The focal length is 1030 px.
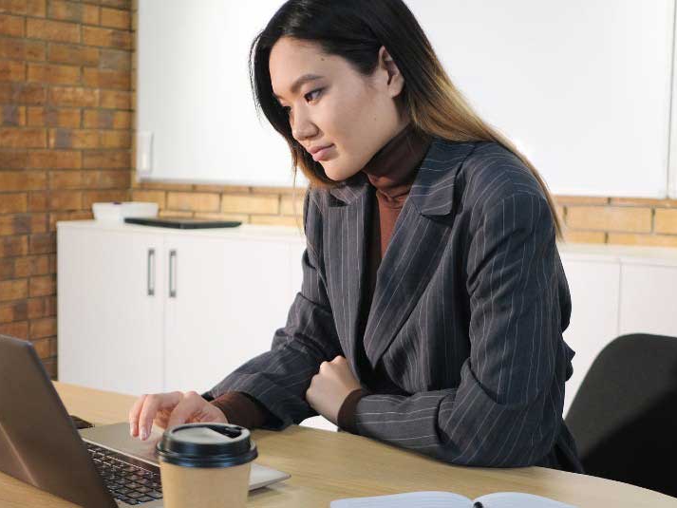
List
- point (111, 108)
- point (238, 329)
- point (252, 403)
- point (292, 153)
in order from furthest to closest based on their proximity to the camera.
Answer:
1. point (111, 108)
2. point (238, 329)
3. point (292, 153)
4. point (252, 403)

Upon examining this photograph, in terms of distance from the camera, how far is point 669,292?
292 cm

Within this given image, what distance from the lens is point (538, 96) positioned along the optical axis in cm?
332

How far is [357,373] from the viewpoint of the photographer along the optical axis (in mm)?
1711

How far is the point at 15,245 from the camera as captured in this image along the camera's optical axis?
4012 millimetres

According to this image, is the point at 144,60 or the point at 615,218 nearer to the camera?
the point at 615,218

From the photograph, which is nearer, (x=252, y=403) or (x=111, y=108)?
(x=252, y=403)

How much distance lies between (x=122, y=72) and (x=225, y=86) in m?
0.64

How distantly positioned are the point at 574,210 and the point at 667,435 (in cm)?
195

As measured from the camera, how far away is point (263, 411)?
155cm

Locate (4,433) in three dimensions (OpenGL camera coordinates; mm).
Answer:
(-396, -213, -1195)

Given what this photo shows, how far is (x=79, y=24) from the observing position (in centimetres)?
419

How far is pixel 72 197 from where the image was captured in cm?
425

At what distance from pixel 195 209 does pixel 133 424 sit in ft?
10.1

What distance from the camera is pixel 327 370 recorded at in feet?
5.39

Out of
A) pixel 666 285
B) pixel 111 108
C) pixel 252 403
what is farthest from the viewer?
pixel 111 108

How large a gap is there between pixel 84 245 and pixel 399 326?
2.69 metres

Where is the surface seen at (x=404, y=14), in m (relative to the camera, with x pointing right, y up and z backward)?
(0.10, 0.37, -1.60)

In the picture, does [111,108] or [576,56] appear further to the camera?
[111,108]

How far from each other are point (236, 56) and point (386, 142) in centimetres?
244

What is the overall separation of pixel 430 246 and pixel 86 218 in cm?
301

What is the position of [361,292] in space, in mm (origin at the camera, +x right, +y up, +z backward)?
(37, -64, -1702)

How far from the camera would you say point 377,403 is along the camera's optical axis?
59.0 inches
